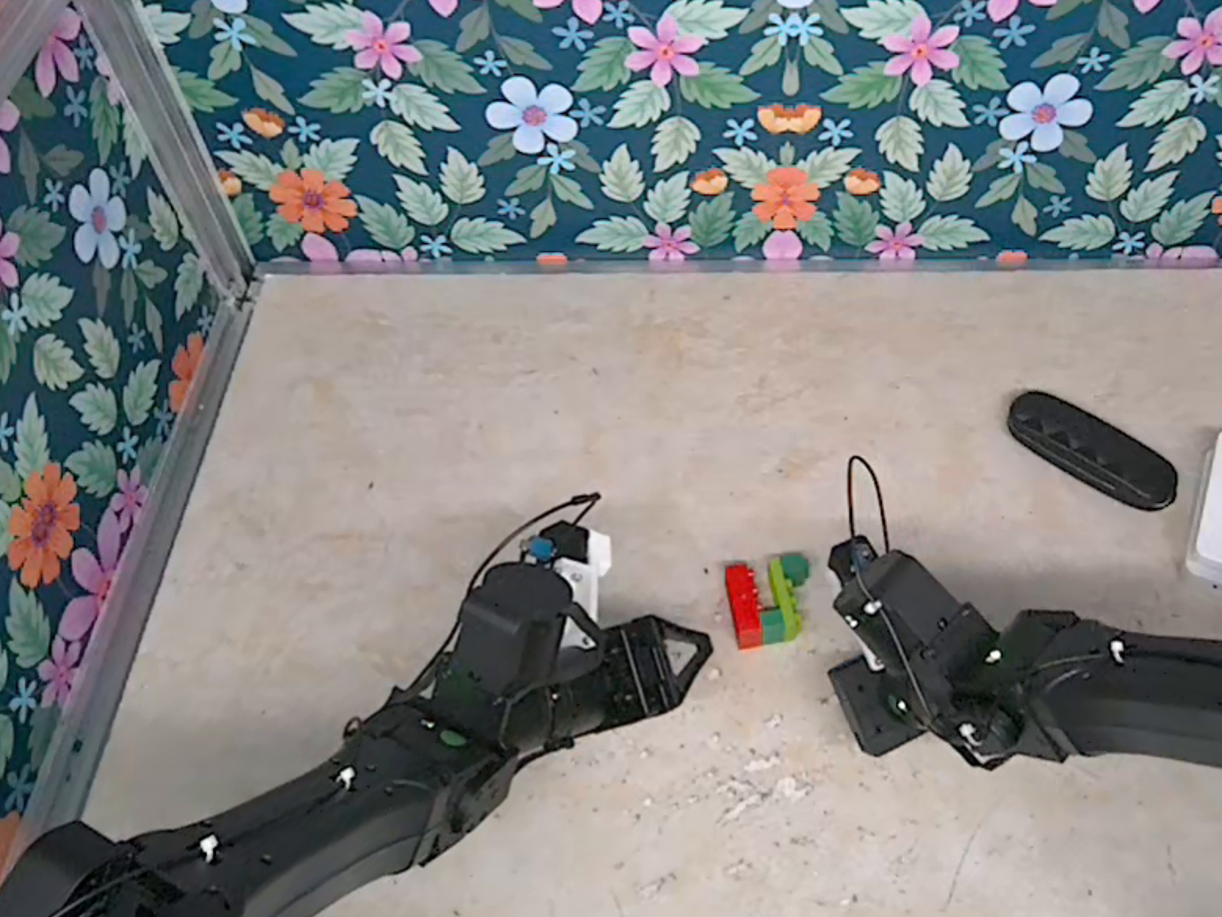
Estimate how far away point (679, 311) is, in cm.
119.4
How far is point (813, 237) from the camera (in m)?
1.239
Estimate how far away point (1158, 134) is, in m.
1.138
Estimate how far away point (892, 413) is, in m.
1.104
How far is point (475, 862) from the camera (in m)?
0.857
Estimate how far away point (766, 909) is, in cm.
82.7
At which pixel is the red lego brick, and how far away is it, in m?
(743, 598), 0.955 m
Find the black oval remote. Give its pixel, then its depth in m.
(1064, 438), 1.045 m
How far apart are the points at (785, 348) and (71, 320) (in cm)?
64.9
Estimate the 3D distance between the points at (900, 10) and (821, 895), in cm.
74.1
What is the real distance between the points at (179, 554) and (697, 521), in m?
0.457
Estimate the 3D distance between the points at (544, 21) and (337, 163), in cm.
27.8
